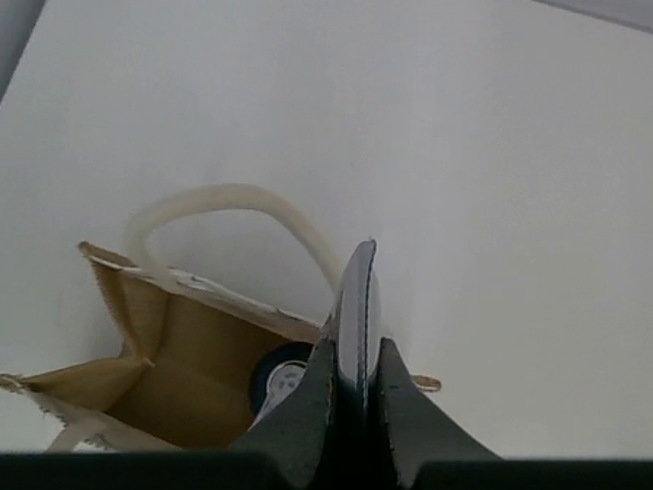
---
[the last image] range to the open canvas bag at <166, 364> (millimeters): 449
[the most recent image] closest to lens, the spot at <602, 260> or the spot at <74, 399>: spot at <74, 399>
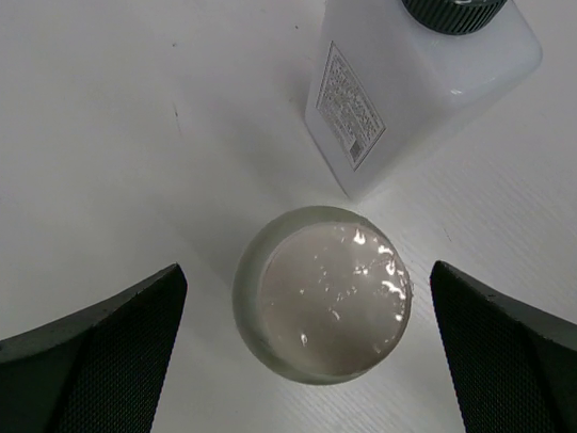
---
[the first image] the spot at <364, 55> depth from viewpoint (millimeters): 557
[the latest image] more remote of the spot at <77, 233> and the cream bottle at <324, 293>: spot at <77, 233>
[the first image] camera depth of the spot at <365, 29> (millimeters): 565
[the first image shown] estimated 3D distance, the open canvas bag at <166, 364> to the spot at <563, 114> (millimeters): 431
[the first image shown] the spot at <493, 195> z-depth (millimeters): 520
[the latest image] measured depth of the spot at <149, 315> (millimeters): 121
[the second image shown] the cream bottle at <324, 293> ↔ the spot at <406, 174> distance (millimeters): 190
